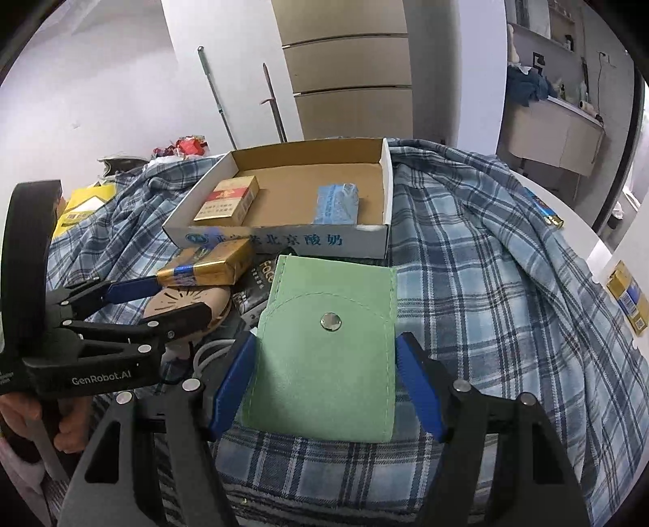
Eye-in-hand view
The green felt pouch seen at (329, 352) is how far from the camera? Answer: 0.111 m
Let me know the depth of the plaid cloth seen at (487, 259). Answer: 0.193 m
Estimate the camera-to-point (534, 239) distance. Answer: 0.161 m
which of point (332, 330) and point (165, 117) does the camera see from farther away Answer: Point (165, 117)
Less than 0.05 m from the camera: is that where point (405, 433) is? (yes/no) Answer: No
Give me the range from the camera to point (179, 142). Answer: 2.365 m
